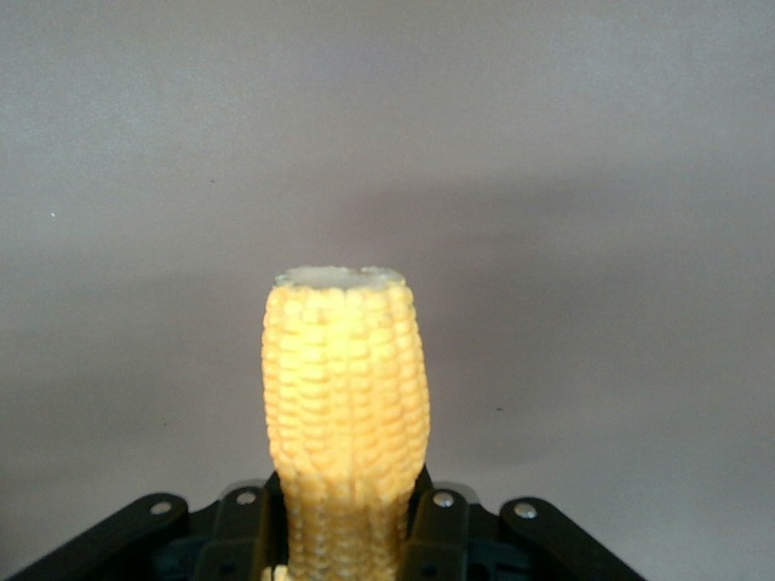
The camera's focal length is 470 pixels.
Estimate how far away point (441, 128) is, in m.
0.26
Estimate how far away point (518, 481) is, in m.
0.33
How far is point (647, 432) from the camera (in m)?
0.33
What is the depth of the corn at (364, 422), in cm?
12.6
